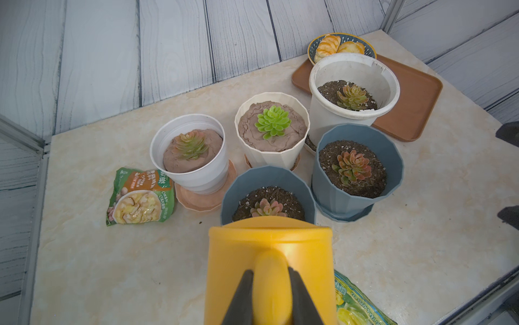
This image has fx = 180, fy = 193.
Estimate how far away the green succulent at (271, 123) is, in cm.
32.8
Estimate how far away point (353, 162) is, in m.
0.309
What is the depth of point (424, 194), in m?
0.399
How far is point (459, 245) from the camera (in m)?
0.354
